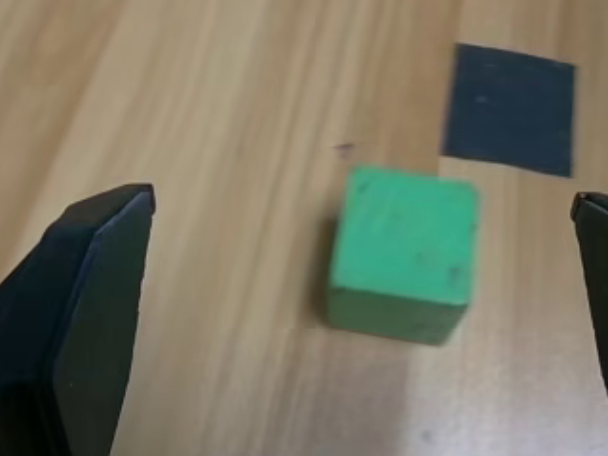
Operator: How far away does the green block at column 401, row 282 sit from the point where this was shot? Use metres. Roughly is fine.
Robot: 0.20 metres
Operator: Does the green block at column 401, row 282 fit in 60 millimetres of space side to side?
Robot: yep
